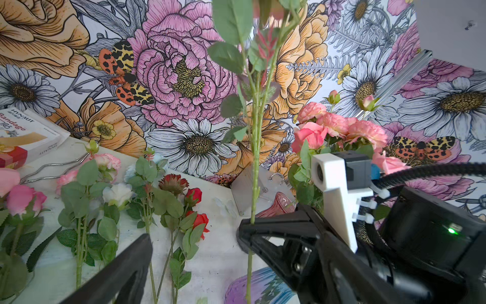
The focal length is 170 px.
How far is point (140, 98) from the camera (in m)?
0.48
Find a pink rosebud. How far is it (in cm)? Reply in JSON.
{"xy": [390, 165], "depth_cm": 28.8}
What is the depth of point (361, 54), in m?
0.63
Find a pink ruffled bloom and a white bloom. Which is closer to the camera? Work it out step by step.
Pink ruffled bloom: pixel (312, 133), depth ≈ 36.7 cm
White bloom: pixel (191, 146), depth ≈ 63.3 cm
Compare the depths: 36.7 < 63.3
Closer: pink ruffled bloom
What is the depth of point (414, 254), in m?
0.16
